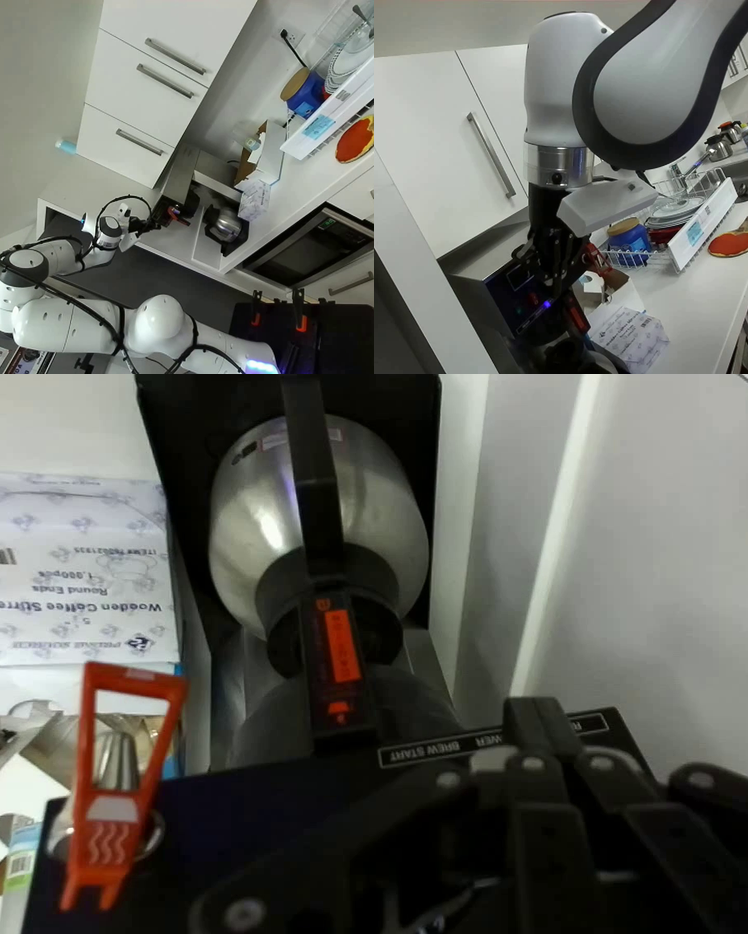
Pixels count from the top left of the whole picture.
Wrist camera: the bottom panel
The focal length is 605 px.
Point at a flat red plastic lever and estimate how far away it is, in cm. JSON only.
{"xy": [106, 843], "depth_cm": 15.7}
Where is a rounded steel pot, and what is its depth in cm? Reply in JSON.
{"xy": [247, 523], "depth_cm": 42.4}
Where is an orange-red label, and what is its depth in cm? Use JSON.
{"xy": [341, 646], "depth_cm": 25.8}
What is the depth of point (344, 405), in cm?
46.4
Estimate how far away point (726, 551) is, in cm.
26.6
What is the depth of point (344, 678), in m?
0.25
